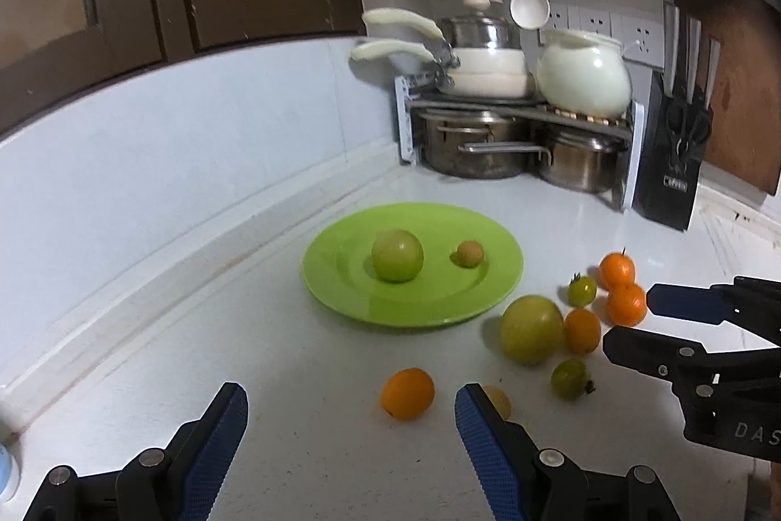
Looking at the gripper camera image, is the green apple near <395, 254> narrower than 5 in?
Yes.

Measured from the camera, is the pot rack near <519, 110> closer or farther than the large yellow-green fruit near <532, 328>?
Farther.

With the wrist camera held in place, toward which side should the pot rack near <519, 110> be moved to centre it horizontally in the image?
Left.

In the photo, compared with the white pot near <582, 71>, is the green apple near <395, 254> down or up?
Down.

From the white pot near <582, 71> to the small brown fruit near <468, 254>: what is the 3D move in camera-relative left/right, up/down and forward/back?
Left 7.8 in, down 10.3 in, forward 0.0 in.

